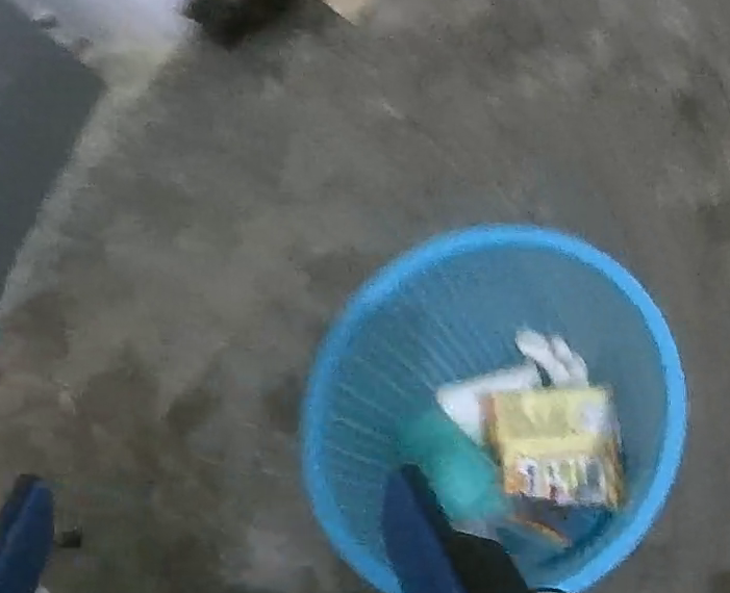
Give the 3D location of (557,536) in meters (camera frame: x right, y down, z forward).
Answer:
(0.153, 0.176, 0.451)

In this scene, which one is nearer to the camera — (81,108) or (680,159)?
(680,159)

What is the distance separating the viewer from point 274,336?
748mm

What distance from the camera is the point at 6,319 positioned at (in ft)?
3.267

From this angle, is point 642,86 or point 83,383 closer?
point 642,86

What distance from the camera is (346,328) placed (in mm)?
450

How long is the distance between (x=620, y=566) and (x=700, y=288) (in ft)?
0.865

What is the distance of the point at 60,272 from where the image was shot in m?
0.984

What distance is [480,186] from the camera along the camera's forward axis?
28.25 inches

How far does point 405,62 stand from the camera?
33.51 inches

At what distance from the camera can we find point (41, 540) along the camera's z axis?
96 mm

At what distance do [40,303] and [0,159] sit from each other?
28.3 centimetres

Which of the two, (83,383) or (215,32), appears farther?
(215,32)

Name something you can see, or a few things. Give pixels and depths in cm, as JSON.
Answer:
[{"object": "basket", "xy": [351, 368], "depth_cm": 45.8}]

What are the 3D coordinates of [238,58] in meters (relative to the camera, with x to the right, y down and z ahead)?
(-0.198, -0.404, 1.023)

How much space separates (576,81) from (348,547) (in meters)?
0.599

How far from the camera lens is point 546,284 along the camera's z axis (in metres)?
0.454

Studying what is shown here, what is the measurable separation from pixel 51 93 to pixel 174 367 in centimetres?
64.4
